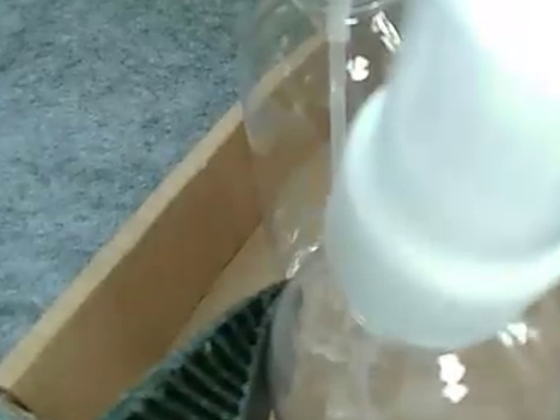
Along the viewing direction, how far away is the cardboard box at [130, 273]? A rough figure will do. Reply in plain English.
Relative to the camera, the cardboard box at [130, 273] sits at a depth of 151 millimeters.
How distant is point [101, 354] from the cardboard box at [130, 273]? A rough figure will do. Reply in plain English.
The actual distance between the cardboard box at [130, 273] and point [101, 354] is close to 17 millimeters.
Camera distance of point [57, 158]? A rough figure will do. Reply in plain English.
Relative to the camera, point [57, 158] sits at a depth of 236 millimeters.
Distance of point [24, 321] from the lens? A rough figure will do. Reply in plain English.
The depth of point [24, 321] is 198 millimeters.
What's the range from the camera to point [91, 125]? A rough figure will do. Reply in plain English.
The depth of point [91, 125] is 244 millimeters.
